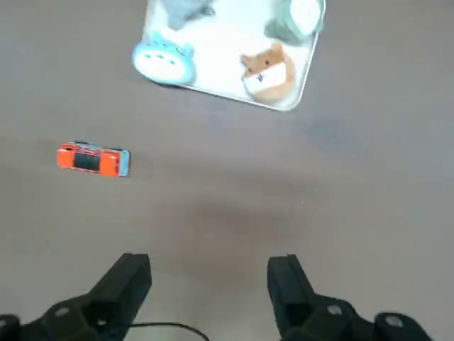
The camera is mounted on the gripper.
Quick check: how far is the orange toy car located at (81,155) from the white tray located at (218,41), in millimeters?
327
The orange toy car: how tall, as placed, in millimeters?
50
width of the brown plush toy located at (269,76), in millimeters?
87
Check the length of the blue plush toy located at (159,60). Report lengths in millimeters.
105
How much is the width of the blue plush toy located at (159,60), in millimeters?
73
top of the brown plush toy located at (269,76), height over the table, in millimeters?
74
